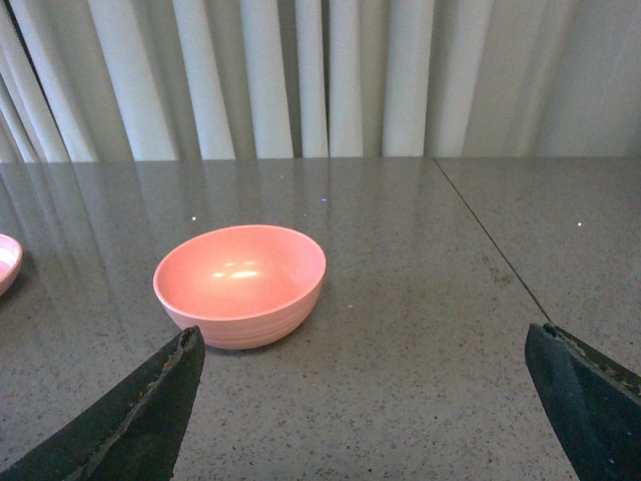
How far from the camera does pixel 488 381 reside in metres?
0.282

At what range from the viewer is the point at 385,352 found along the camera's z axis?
0.309 metres

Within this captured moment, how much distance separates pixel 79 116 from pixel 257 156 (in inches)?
12.53

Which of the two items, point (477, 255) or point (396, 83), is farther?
point (396, 83)

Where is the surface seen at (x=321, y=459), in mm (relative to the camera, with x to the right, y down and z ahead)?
(0, 127, 235)

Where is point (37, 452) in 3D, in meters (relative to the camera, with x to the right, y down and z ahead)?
(-0.044, 0.032, 0.061)

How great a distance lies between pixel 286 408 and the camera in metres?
0.266

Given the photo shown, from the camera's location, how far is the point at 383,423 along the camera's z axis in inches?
10.05

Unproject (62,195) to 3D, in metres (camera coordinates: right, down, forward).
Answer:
(-0.385, -0.074, 0.590)

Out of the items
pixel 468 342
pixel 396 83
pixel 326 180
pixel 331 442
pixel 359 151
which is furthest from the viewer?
pixel 359 151

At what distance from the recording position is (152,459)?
7.5 centimetres

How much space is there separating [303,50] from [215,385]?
1.757 ft

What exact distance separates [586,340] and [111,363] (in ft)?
1.227

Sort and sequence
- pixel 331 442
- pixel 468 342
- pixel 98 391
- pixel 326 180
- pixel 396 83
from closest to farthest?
pixel 331 442 → pixel 98 391 → pixel 468 342 → pixel 326 180 → pixel 396 83

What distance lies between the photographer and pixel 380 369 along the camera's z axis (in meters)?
0.294

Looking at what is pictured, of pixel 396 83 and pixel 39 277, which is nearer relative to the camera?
pixel 39 277

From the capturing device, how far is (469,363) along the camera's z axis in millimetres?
297

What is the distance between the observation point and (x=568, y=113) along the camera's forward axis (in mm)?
702

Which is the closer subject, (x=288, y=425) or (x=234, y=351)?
(x=288, y=425)

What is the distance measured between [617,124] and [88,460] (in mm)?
887

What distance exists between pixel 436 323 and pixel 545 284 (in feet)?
0.431

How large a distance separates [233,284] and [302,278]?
0.230ft

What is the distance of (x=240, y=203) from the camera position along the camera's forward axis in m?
0.554
